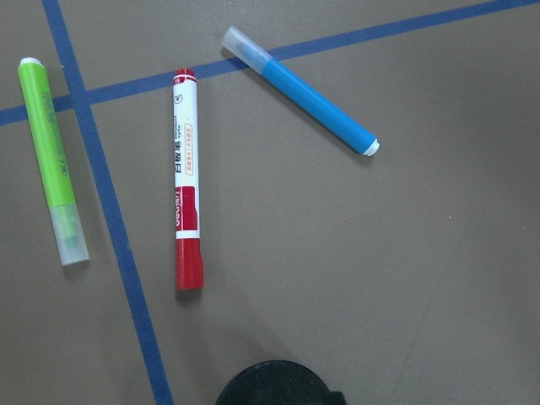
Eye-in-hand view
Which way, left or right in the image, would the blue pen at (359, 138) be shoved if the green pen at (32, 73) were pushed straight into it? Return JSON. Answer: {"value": "right"}
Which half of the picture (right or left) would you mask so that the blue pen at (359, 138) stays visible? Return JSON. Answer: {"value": "left"}
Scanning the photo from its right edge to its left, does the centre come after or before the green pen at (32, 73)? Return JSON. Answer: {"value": "before"}
